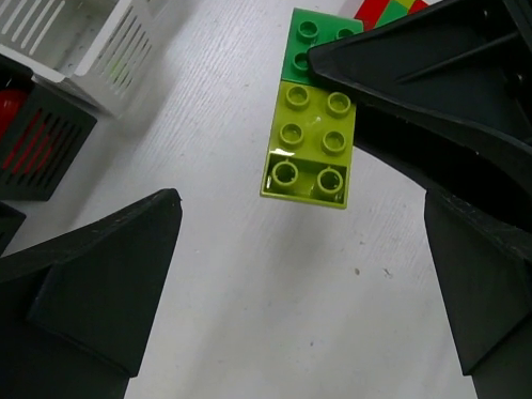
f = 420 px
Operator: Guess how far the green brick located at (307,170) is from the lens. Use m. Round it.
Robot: The green brick located at (307,170) sits about 0.16 meters away.
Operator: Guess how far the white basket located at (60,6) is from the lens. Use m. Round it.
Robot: The white basket located at (60,6) sits about 0.32 meters away.
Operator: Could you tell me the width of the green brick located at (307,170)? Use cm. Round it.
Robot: Close to 3 centimeters.
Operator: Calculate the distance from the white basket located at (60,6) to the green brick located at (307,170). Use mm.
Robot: Just about 286 millimeters.
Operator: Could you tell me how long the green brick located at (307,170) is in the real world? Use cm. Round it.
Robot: Probably 4 centimeters.
